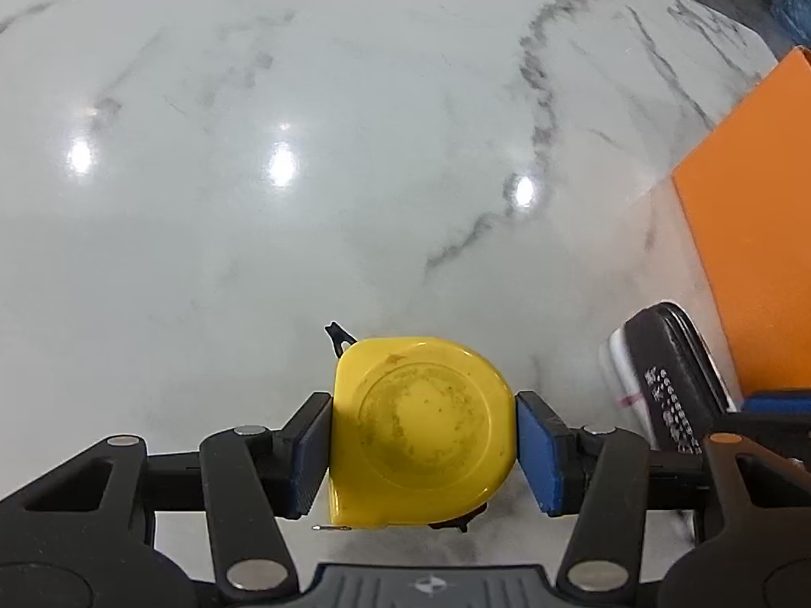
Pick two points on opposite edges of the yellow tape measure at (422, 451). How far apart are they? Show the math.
True span ≈ 4.9 cm
Edge pixels: (422, 337), (422, 525)
Apparent span = 525 − 337 = 188 px
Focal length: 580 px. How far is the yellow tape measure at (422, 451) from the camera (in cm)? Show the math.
Distance = focal length × true span / apparent span = 580 × 4.9 / 188 = 15.1 cm
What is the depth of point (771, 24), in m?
1.999
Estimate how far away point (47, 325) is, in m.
0.162
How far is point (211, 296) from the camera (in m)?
0.191
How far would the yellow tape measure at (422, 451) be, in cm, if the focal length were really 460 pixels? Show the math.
Distance = focal length × true span / apparent span = 460 × 4.9 / 188 = 12.0 cm
